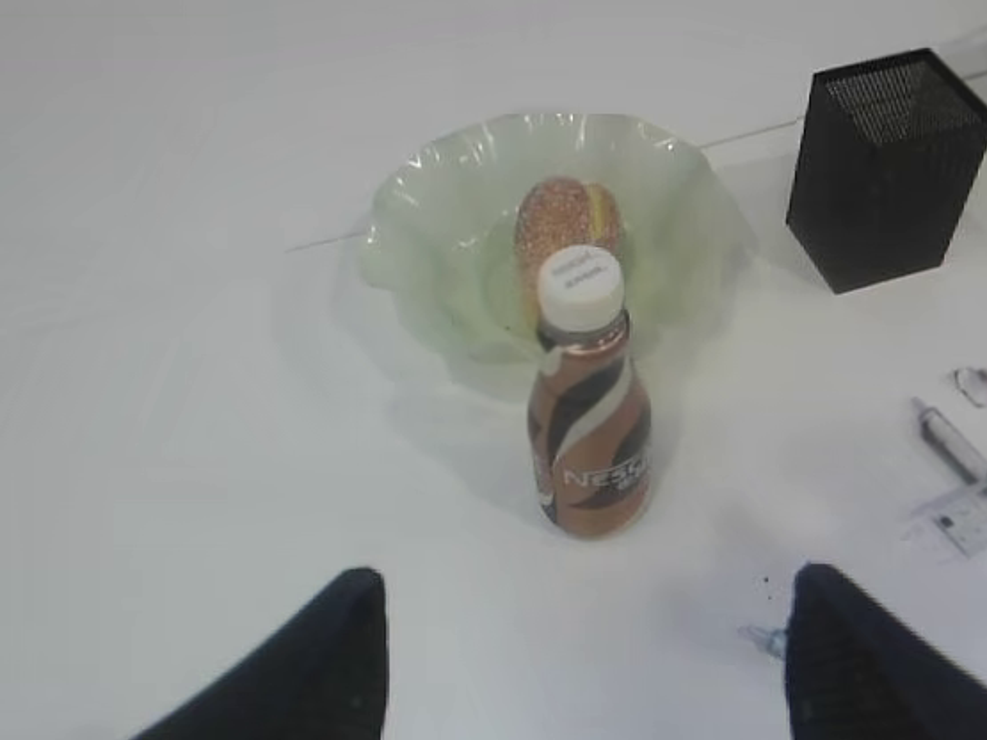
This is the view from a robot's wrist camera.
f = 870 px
Q1. what side of the pen at (943, 436) is the gripper on, horizontally speaking, in this image?
A1. left

Q2. Which horizontal direction in the frame leads the pen at (943, 436) to the bottle at (591, 413)?
A2. left

Q3. Assess: does a 5 in forward motion of the gripper take the fingertips past the pen at (943, 436)?
A3. no

